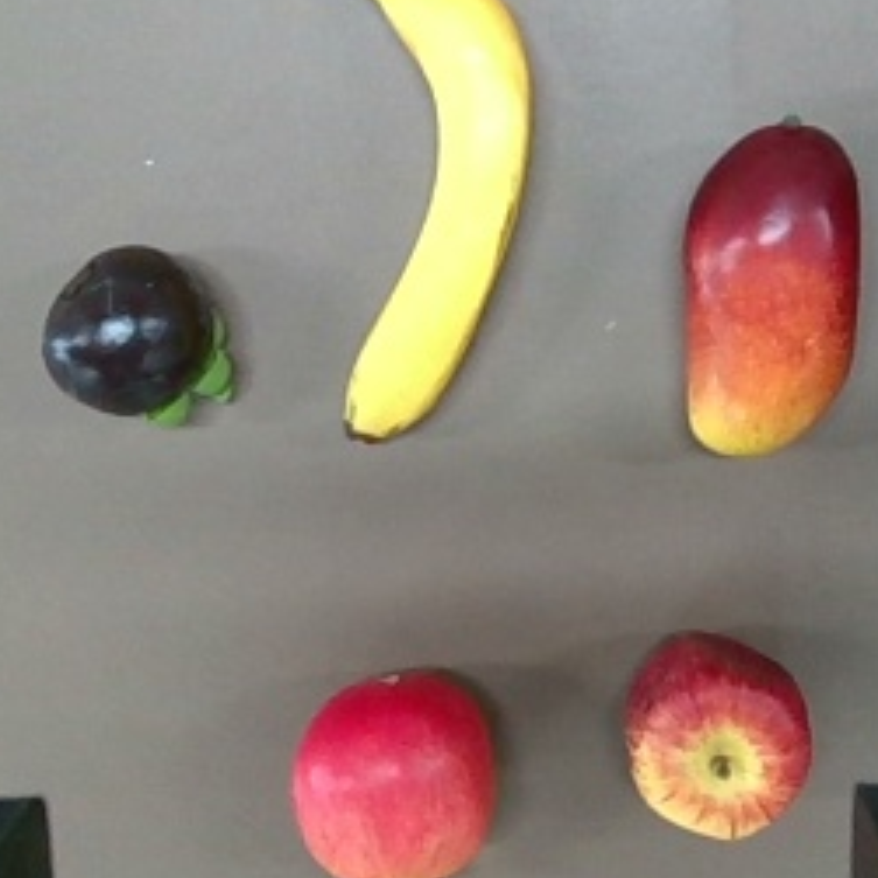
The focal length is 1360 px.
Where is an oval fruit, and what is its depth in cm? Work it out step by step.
Position in the image: (771, 232)
Endpoints: (771, 127), (771, 449)
Size in the image = 449 - 127 = 322 px
Physical size: about 11.5 cm
Distance = focal length * physical size / size in the image = 1360 * 11.5 / 322 = 48.6 cm
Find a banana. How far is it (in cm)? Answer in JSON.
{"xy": [452, 22], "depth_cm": 48.7}
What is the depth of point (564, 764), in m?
0.55
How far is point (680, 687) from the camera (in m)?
0.49
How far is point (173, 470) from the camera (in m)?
0.54
